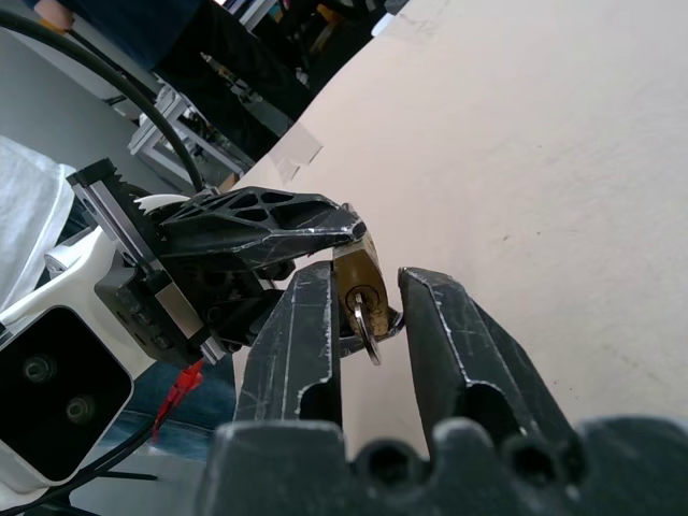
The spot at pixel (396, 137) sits 34.9 cm from the camera.
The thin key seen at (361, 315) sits 10.5 cm from the camera.
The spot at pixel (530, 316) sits 18.7 cm from the camera.
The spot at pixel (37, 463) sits 11.8 cm from the camera.
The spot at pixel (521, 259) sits 20.5 cm from the camera.
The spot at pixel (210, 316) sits 15.3 cm from the camera.
